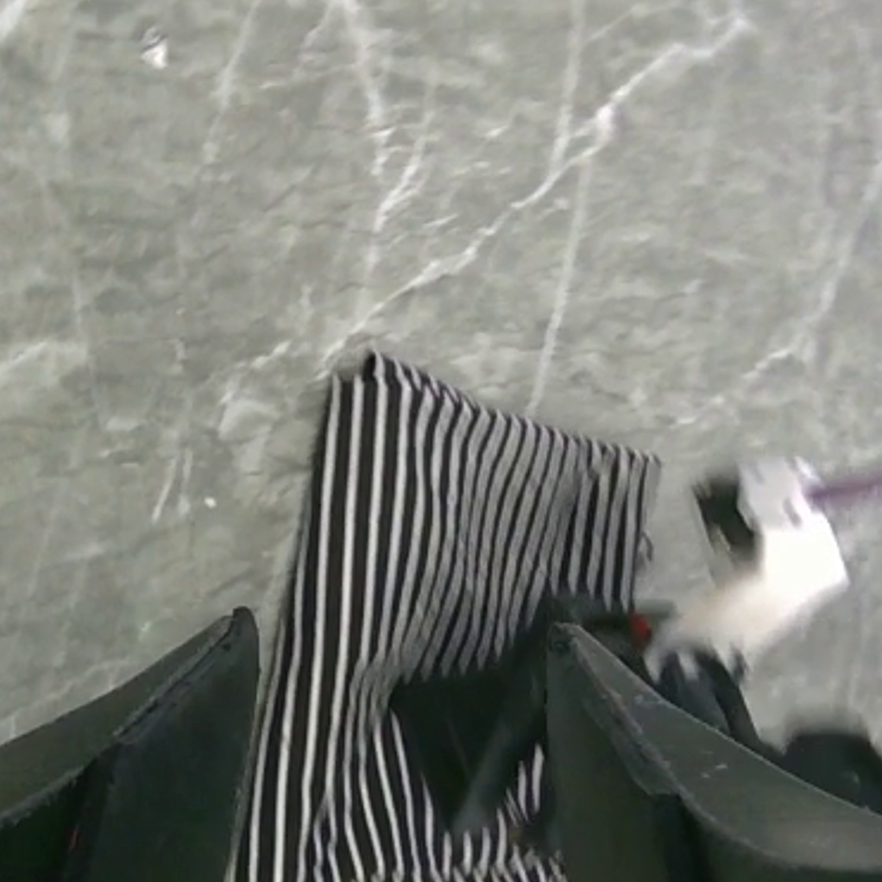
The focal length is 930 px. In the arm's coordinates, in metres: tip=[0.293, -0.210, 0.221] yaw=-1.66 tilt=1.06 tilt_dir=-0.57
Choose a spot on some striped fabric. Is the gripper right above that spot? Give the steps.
Striped fabric: pixel (452, 512)
Going straight down, the gripper lands at: (28, 579)
Gap right in the picture ≈ 0.177 m
Gap up in the picture ≈ 0.026 m
Picture right, in the arm's axes = (cos(yaw), sin(yaw)) = (cos(-1.66), sin(-1.66)) = (-0.089, -0.996)
Picture up, in the arm's axes = (-sin(yaw), cos(yaw)) = (0.996, -0.089)
Move = gap right × picture right + gap up × picture up = 0.177 × (-0.089, -0.996) + 0.026 × (0.996, -0.089) = (0.010, -0.179) m
Target = tip + move = (0.293, -0.210) + (0.010, -0.179) = (0.303, -0.389) m
Length of the move = √(0.010² + (-0.179)²) = 0.179 m
Lined up (within 0.02 m)? 0.179 ≥ 0.02, so no
